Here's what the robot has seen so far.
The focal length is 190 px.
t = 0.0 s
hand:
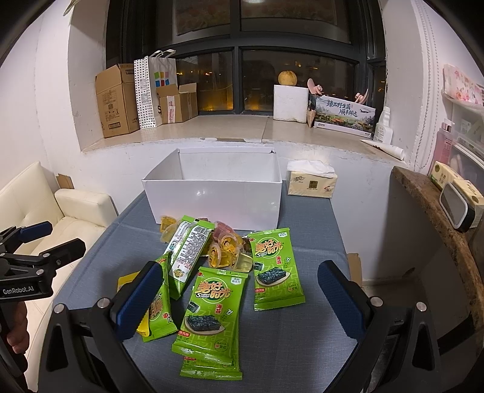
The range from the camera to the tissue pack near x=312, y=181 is 46.8 centimetres.
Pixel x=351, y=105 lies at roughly 61.7 centimetres from the camera.
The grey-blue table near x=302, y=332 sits 21.7 centimetres from the camera.
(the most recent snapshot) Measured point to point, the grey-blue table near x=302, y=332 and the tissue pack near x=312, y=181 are 37.2 centimetres apart.
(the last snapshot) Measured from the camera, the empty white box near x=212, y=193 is 35.1 centimetres away.
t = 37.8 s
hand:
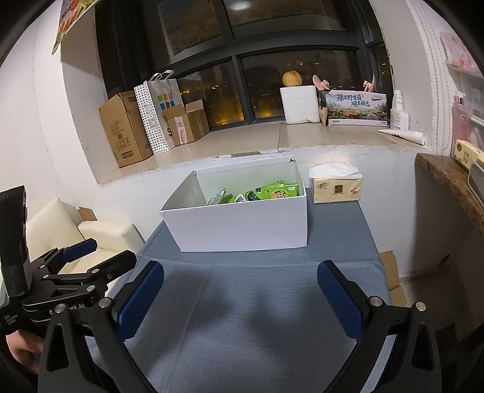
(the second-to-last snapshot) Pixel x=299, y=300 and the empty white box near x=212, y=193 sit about 24.4 centimetres from each other.
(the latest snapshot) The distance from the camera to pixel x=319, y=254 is 32.6 centimetres.
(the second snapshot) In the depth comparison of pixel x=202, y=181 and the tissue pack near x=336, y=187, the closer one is the tissue pack near x=336, y=187.
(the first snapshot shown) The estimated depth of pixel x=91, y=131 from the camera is 70.9 centimetres.
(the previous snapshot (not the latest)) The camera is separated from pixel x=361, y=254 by 70.8 centimetres.
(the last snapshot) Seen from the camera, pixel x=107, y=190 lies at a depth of 77.6 centimetres.
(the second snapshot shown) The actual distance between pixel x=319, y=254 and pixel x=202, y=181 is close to 37.2 centimetres.
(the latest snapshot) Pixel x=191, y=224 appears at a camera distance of 35.6 centimetres.
